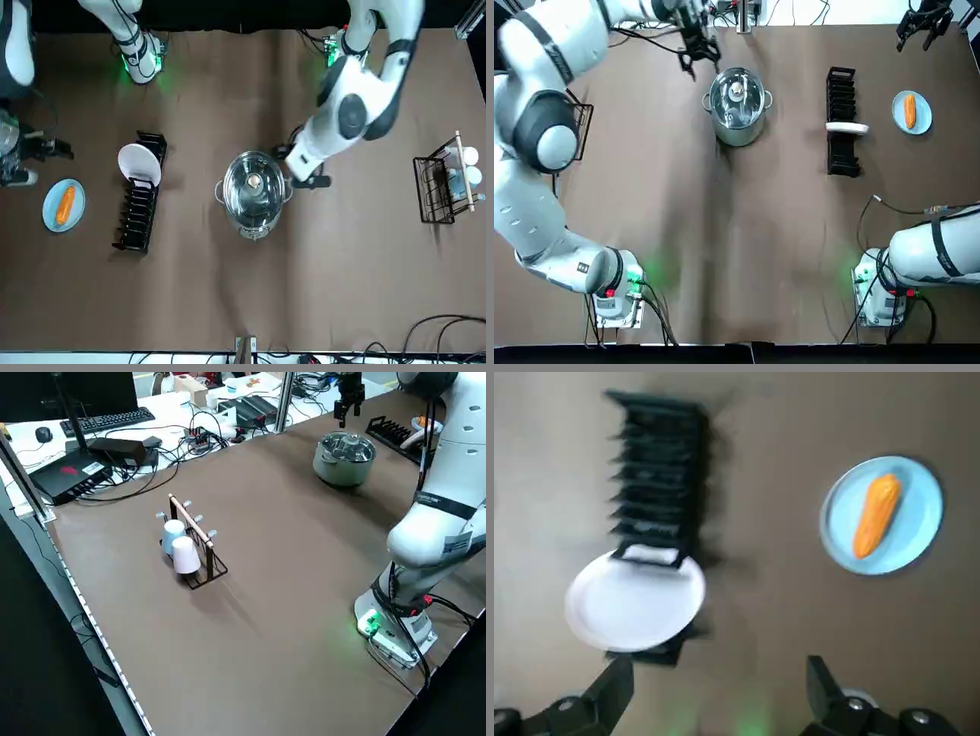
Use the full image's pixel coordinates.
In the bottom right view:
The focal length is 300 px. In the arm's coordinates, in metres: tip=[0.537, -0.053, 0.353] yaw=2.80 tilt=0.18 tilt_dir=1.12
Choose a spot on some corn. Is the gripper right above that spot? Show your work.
Corn: pixel (877, 514)
Spot straight below the gripper: (737, 527)
Gap right in the picture ≈ 0.212 m
Gap up in the picture ≈ 0.027 m
Picture right, in the arm's axes = (cos(yaw), sin(yaw)) = (cos(2.80), sin(2.80)) = (-0.942, 0.335)
Picture up, in the arm's axes = (-sin(yaw), cos(yaw)) = (-0.335, -0.942)
Move = gap right * picture right + gap up * picture up = 0.212 * (-0.942, 0.335) + 0.027 * (-0.335, -0.942) = (-0.209, 0.046) m
Goal = tip + move = (0.537, -0.053) + (-0.209, 0.046) = (0.328, -0.007) m
Length of the move = sqrt((-0.209)^2 + 0.046^2) = 0.214 m
Lined up (within 0.02 m)? 0.214 >= 0.02, so no
